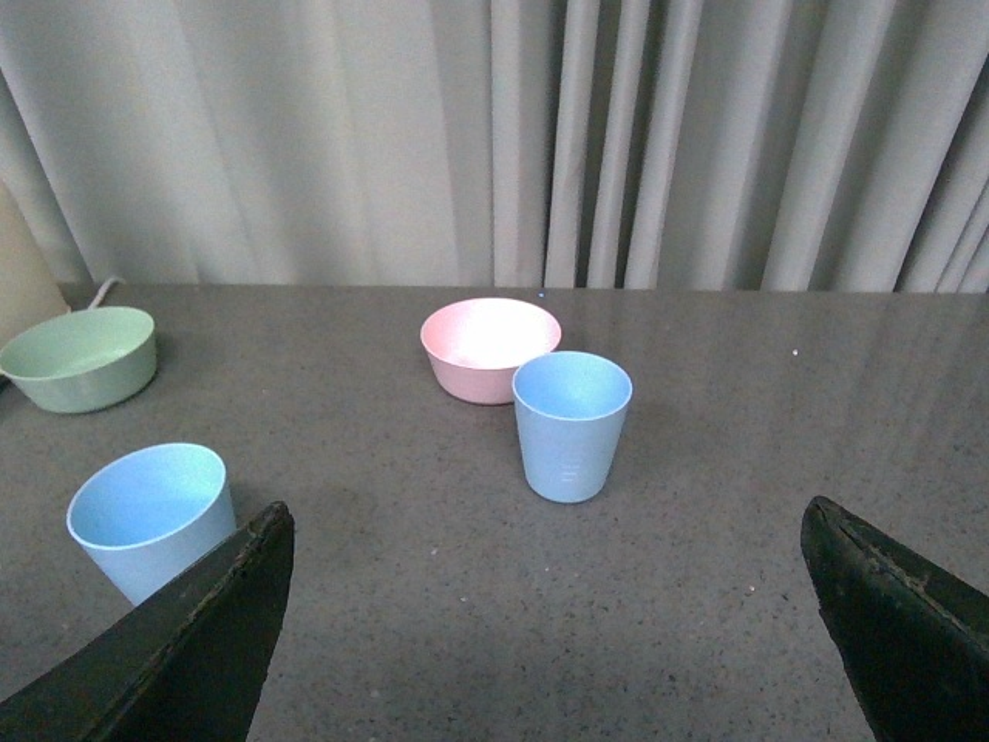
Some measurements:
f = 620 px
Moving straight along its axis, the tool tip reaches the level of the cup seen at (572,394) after 29.7 centimeters.
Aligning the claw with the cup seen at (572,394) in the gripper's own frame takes 4.6 centimeters right and 15.9 centimeters down.
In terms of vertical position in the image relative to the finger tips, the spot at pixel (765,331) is further up.
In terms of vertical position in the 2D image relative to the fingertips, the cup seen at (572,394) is further up.
